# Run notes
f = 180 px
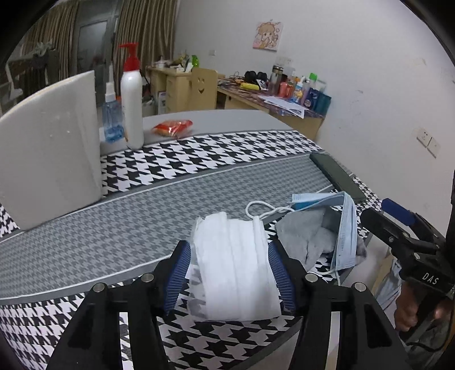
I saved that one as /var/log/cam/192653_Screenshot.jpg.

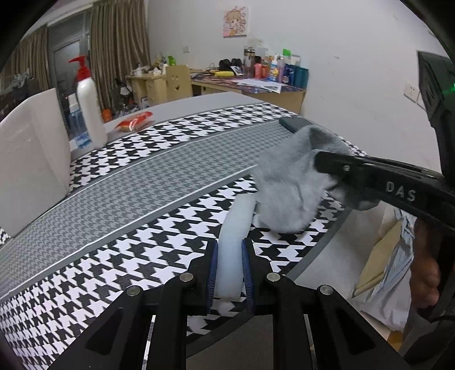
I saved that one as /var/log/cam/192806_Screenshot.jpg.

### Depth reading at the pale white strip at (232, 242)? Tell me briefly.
That's 0.127 m.

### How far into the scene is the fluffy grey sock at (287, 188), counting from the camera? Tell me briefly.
I'd say 0.149 m.

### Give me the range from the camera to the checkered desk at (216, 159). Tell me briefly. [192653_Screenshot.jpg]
The camera is 0.302 m from the checkered desk at (216, 159).

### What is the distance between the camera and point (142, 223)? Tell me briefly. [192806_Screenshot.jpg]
It's roughly 0.160 m from the lens.

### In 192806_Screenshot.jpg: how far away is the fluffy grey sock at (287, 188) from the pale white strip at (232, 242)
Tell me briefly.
Straight line: 0.067 m.

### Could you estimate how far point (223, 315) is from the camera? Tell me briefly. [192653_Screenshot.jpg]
I'd estimate 0.125 m.

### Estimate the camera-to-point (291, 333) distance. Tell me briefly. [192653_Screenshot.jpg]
0.124 m from the camera.

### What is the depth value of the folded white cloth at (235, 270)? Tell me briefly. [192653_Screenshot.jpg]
It's about 0.149 m away.

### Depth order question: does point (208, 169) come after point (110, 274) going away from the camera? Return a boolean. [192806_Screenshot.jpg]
True

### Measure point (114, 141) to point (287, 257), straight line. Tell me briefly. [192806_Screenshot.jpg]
Estimated: 0.359 m.

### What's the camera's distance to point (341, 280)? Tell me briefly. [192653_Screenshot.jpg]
0.170 m or so.

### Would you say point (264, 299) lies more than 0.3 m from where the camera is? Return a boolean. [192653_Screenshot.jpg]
False

